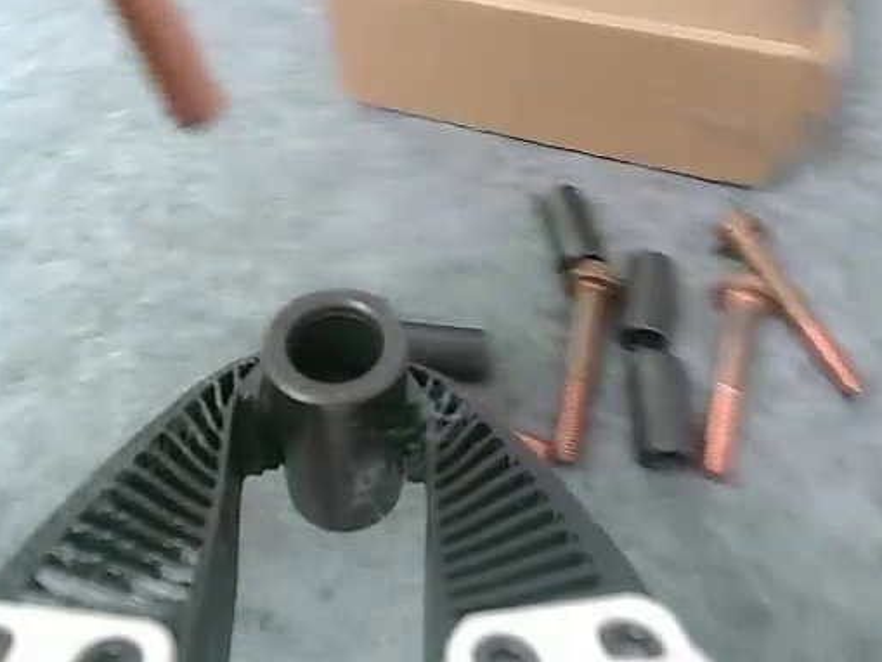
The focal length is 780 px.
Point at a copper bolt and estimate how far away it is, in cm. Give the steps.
Location: (742, 233)
Endpoints: (728, 213), (850, 396)
Apparent size = √((850 − 728)² + (396 − 213)²) = 220 px
Actual size ≈ 7.5 cm
Distance from the camera = focal length × actual size / apparent size = 780 × 7.5 / 220 = 26.6 cm
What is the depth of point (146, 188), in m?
0.341
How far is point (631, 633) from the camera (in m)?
0.077
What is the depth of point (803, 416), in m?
0.260
